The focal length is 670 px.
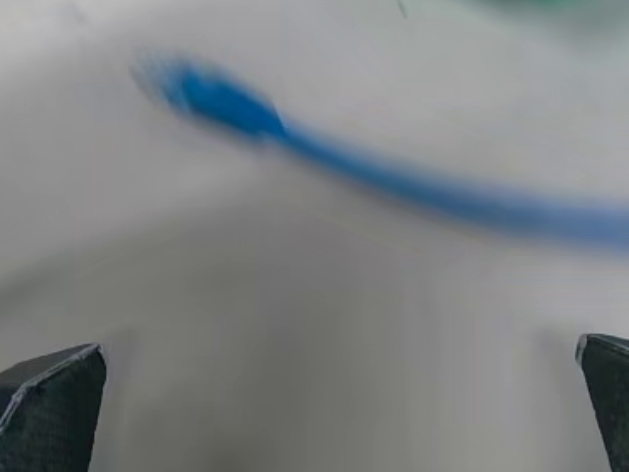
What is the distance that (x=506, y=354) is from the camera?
0.11m

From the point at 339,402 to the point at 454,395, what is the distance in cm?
1.8

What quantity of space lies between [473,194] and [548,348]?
0.124 feet

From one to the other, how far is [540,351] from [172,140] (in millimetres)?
91

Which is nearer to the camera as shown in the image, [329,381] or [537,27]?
[329,381]

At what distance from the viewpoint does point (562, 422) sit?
10.1 centimetres

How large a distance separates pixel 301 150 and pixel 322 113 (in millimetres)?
14

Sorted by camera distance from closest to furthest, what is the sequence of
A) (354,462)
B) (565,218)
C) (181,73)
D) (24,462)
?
(24,462), (354,462), (565,218), (181,73)

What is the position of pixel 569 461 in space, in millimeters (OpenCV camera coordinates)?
(37, 33, 96)

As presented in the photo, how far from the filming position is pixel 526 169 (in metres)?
0.14

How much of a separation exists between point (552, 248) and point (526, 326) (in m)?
0.02

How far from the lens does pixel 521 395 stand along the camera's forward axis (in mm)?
105

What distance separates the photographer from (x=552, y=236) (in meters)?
0.13

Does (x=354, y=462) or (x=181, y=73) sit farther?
(x=181, y=73)

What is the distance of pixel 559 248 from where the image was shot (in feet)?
0.41

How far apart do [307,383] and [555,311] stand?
0.147 ft

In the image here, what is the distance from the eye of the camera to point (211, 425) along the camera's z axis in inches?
3.98

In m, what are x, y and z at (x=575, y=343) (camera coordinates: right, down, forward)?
(0.043, 0.018, 0.111)

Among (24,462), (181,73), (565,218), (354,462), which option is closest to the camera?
(24,462)

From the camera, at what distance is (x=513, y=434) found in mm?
100

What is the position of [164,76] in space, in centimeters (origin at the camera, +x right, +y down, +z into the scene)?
(-3.8, -4.0, 17.1)

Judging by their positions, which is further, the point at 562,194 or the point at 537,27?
the point at 537,27

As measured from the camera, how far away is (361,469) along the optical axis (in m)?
0.10
